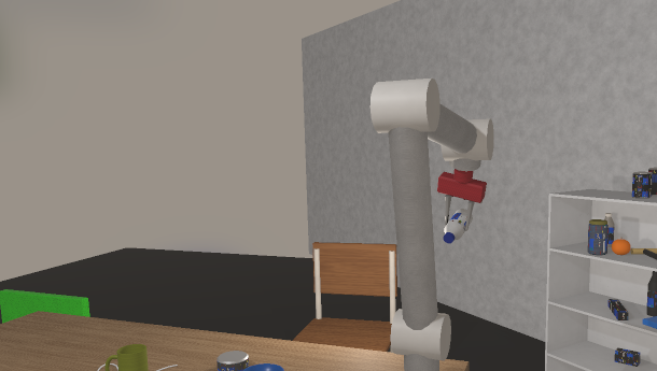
**Camera-to-can located at <233, 361> range, in m?**
1.45 m

**How far does the bottle located at <456, 226> lie from the point of view of this shot, in m?**
1.55 m

**How far back from the spot at <396, 162> is the spot at <653, 216> along the optical axis, in m?**
1.35 m

**The spot at <435, 351> — depth, in m?**
1.22 m

**Which one is closer to the lens, the spot at <451, 119> or the spot at <379, 260>, in this image?**
the spot at <451, 119>

